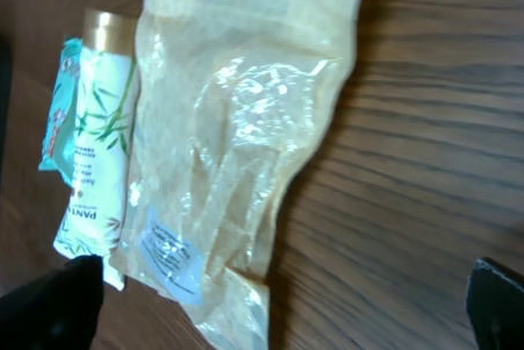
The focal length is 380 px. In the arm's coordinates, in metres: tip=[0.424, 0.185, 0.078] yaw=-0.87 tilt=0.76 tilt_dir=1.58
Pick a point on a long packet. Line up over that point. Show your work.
Long packet: pixel (244, 43)
Going straight down, the gripper lands at: (401, 223)
Error right in the image ≈ -0.074 m
Error up in the image ≈ 0.086 m
Image right, in the arm's axes = (cos(yaw), sin(yaw)) = (cos(-0.87), sin(-0.87)) = (0.645, -0.764)
Image up, in the arm's axes = (-sin(yaw), cos(yaw)) = (0.764, 0.645)
Move = error right · image right + error up · image up = -0.074 · (0.645, -0.764) + 0.086 · (0.764, 0.645) = (0.018, 0.112) m
Target = tip + move = (0.424, 0.185) + (0.018, 0.112) = (0.442, 0.297) m
Distance to move = √(0.018² + 0.112²) = 0.113 m
Lined up to begin with (within 0.02 m)? 0.113 ≥ 0.02, so no
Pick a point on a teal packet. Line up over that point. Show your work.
Teal packet: pixel (58, 145)
Going straight down, the gripper lands at: (401, 223)
Error right in the image ≈ -0.258 m
Error up in the image ≈ 0.033 m
Image right, in the arm's axes = (cos(yaw), sin(yaw)) = (cos(-0.87), sin(-0.87)) = (0.645, -0.764)
Image up, in the arm's axes = (-sin(yaw), cos(yaw)) = (0.764, 0.645)
Move = error right · image right + error up · image up = -0.258 · (0.645, -0.764) + 0.033 · (0.764, 0.645) = (-0.141, 0.218) m
Target = tip + move = (0.424, 0.185) + (-0.141, 0.218) = (0.283, 0.403) m
Distance to move = √((-0.141)² + 0.218²) = 0.260 m
Lined up to begin with (within 0.02 m)? 0.260 ≥ 0.02, so no
